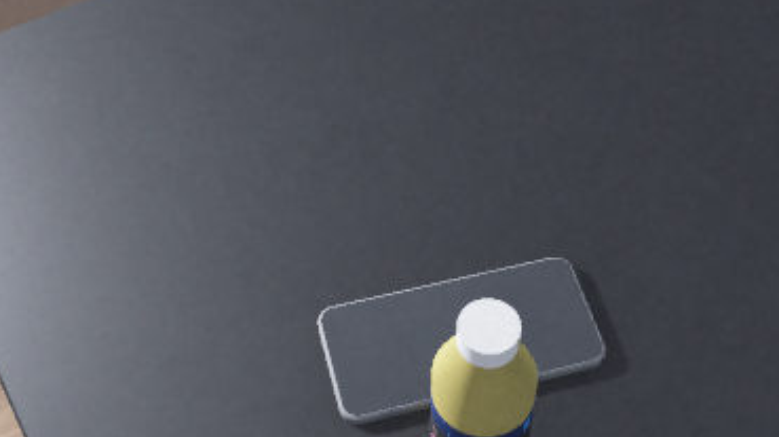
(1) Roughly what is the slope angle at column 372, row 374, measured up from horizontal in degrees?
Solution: 0
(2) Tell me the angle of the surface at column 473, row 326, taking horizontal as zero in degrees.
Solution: 0
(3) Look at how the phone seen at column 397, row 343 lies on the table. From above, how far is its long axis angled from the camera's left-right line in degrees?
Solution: 14
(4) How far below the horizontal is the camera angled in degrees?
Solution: 54
